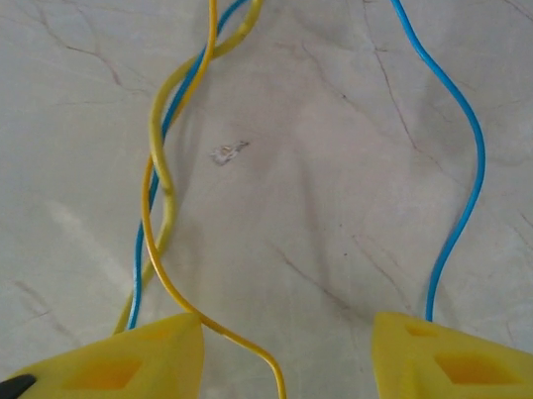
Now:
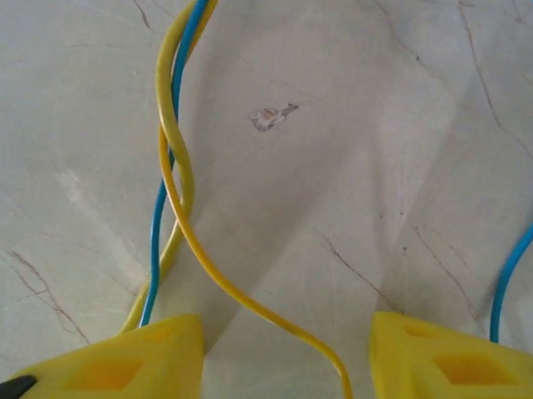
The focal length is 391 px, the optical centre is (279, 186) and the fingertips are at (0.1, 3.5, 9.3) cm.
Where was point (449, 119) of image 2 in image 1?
[373, 144]
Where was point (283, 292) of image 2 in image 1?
[247, 296]
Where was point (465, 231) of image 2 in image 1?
[394, 236]
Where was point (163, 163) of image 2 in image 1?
[144, 197]
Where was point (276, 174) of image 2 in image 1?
[235, 200]
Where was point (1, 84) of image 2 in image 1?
out of view
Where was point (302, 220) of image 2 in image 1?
[259, 236]
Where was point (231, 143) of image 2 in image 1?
[195, 176]
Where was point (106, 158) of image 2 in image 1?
[91, 197]
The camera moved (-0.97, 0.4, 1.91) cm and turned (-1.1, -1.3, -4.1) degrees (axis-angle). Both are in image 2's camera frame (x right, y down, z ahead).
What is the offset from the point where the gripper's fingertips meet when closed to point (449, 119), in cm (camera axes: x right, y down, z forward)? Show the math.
Match in image 1: (373, 144)
Lens distortion: small
With the camera's turn undone = (373, 144) rotated by (1.1, 1.3, 4.1) degrees = (386, 143)
Disparity in x = 386 − 449 = -63 px
Pixels from centre = 386 − 279 = 107 px
Depth = (focal length × move right − pixels from centre × move ahead) ÷ disparity = (391 × (-0.97) − 107 × 1.91) ÷ (-63) = (-379.27 − 204.37) ÷ (-63) = -583.64 ÷ (-63) = 9.3 cm
Right of the camera = (x − centre x) × depth ÷ focal length = (449 − 279) × 9.3 ÷ 391 = 4.0 cm
Down from the camera = (y − centre y) × depth ÷ focal length = (119 − 186) × 9.3 ÷ 391 = -1.6 cm
Offset = (right, down, depth) − fingertips = (4.0, -1.6, 9.3) − (0.1, 3.5, 9.3) = (3.9, -5.1, 0.0) cm
Would the fingertips close on that exact spot? no
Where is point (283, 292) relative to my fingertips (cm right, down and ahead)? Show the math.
Match in image 1: (247, 296)
Lens distortion: small
With the camera's turn undone = (247, 296) rotated by (1.1, 1.3, 4.1) degrees = (249, 286)
Disparity in x = 249 − 283 = -34 px
Pixels from centre = 249 − 279 = -30 px
Depth = (focal length × move right − pixels from centre × move ahead) ÷ disparity = (391 × (-0.97) − (-30) × 1.91) ÷ (-34) = (-379.27 − (-57.3)) ÷ (-34) = -321.97 ÷ (-34) = 9.5 cm
Right of the camera = (x − centre x) × depth ÷ focal length = (283 − 279) × 9.5 ÷ 391 = 0.1 cm
Down from the camera = (y − centre y) × depth ÷ focal length = (292 − 186) × 9.5 ÷ 391 = 2.6 cm
Offset = (right, down, depth) − fingertips = (0.1, 2.6, 9.5) − (0.1, 3.5, 9.3) = (0.0, -0.9, 0.2) cm
Would the fingertips close on that exact spot? maybe
